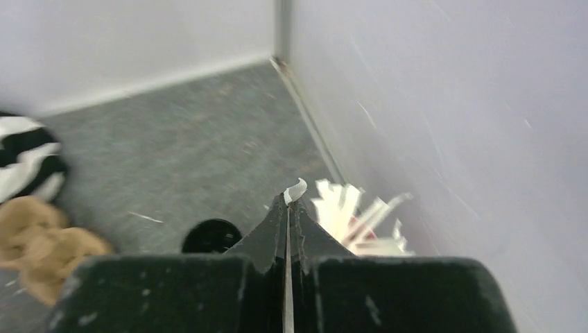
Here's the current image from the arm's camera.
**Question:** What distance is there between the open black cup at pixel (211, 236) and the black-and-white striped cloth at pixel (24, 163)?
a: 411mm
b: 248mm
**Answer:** a

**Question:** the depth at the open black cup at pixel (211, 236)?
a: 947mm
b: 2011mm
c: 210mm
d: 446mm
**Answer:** d

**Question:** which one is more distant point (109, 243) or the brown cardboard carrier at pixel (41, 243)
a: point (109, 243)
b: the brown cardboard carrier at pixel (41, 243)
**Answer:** a

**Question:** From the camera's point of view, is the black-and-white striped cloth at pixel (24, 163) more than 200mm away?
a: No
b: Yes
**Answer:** b

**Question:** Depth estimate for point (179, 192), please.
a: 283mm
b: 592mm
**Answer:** b

